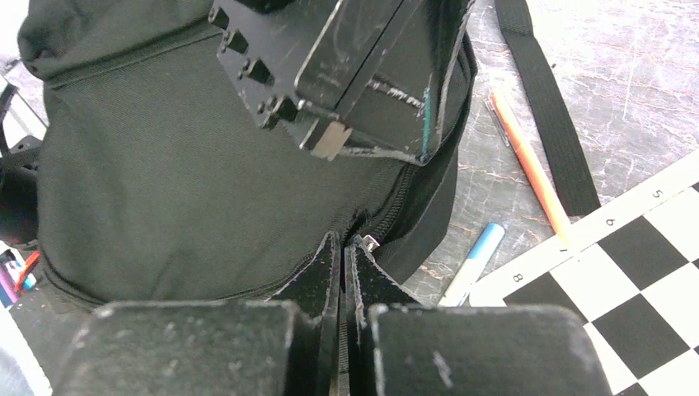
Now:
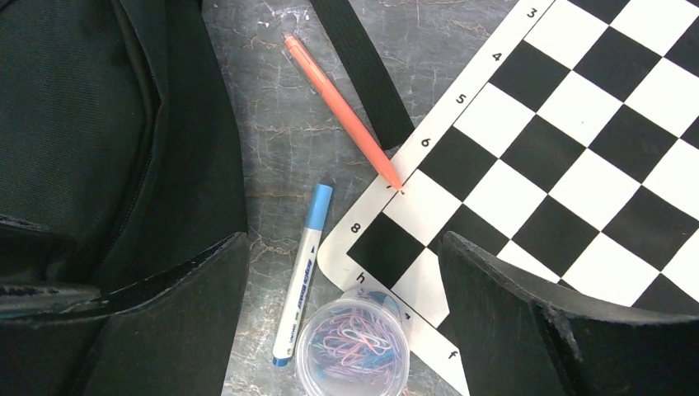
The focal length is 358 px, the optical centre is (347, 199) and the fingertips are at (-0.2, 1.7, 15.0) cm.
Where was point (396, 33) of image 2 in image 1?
[599, 118]
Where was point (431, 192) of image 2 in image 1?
[607, 270]
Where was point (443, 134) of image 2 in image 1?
[631, 221]
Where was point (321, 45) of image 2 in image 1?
[522, 108]
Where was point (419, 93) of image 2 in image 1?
[612, 176]
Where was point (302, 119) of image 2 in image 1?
[488, 163]
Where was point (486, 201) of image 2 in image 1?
[666, 299]
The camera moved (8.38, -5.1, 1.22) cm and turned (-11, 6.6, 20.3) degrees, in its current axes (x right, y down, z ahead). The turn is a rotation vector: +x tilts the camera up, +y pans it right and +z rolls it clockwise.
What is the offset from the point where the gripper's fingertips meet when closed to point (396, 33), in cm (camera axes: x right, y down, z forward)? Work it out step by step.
Match in image 1: (599, 118)
Lens distortion: small
Without the rotation = (599, 118) rotated by (11, -6.6, -20.3) degrees = (505, -28)
Shift in x = 505 - 396 = 109 px
Pixels from centre = 505 - 347 = 158 px
Depth = (focal length * move right - pixels from centre * move ahead) / shift = (358 * 8.38 - 158 * 1.22) / 109 = (3000.04 - 192.76) / 109 = 2807.28 / 109 = 25.8 cm
Right of the camera = (x - centre x) * depth / focal length = (396 - 347) * 25.8 / 358 = 3.5 cm
Down from the camera = (y - centre y) * depth / focal length = (33 - 199) * 25.8 / 358 = -12.0 cm
Offset = (right, down, depth) - fingertips = (3.5, -12.0, 25.8) - (-0.2, 1.7, 15.0) = (3.7, -13.7, 10.8) cm
Between the fingers? no
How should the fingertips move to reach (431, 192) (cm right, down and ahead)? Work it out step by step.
Match in image 1: (607, 270)
Lens distortion: small
Without the rotation = (607, 270) rotated by (11, -6.6, -20.3) degrees = (546, 118)
Shift in x = 546 - 431 = 115 px
Pixels from centre = 546 - 347 = 199 px
Depth = (focal length * move right - pixels from centre * move ahead) / shift = (358 * 8.38 - 199 * 1.22) / 115 = (3000.04 - 242.78) / 115 = 2757.26 / 115 = 24.0 cm
Right of the camera = (x - centre x) * depth / focal length = (431 - 347) * 24.0 / 358 = 5.6 cm
Down from the camera = (y - centre y) * depth / focal length = (192 - 199) * 24.0 / 358 = -0.5 cm
Offset = (right, down, depth) - fingertips = (5.6, -0.5, 24.0) - (-0.2, 1.7, 15.0) = (5.8, -2.2, 9.0) cm
Between the fingers? no
